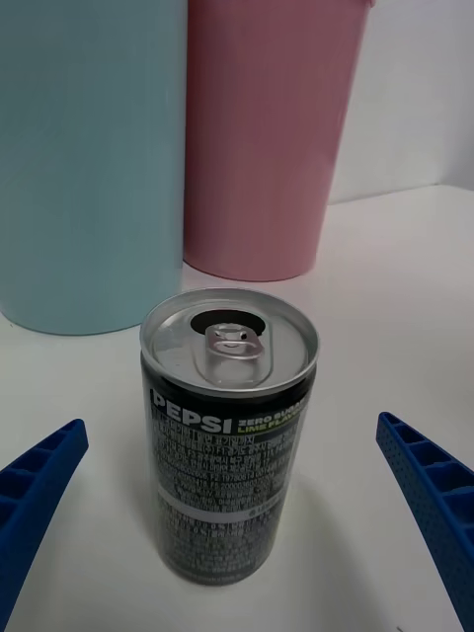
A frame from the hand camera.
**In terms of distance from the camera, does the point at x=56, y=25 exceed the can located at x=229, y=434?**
Yes

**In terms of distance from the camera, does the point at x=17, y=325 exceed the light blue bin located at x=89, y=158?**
Yes

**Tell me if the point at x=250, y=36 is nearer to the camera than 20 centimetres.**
No

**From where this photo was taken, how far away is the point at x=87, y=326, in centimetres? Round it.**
Approx. 28 centimetres

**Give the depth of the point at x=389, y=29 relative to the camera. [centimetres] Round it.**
Approx. 51 centimetres

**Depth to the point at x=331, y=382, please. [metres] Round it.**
Approx. 0.26 metres

